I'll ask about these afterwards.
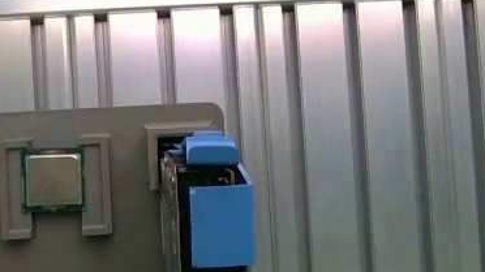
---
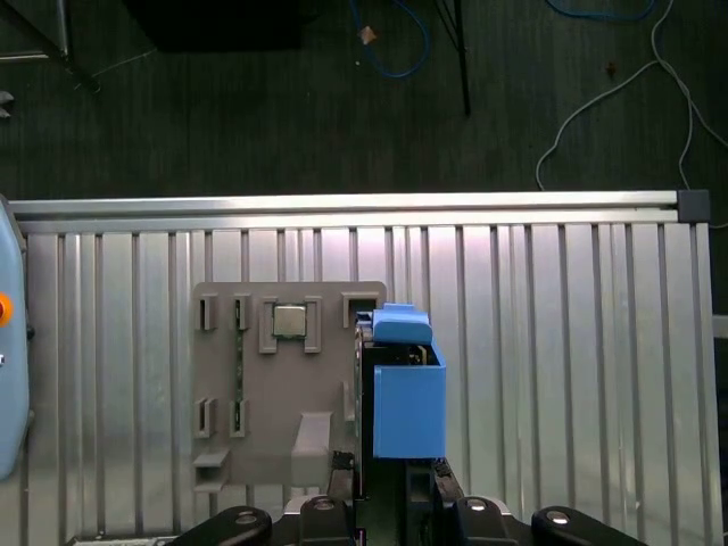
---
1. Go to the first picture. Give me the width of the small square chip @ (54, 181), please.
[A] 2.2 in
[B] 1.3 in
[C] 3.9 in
B
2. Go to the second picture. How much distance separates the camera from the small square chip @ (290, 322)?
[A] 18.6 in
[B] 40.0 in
A
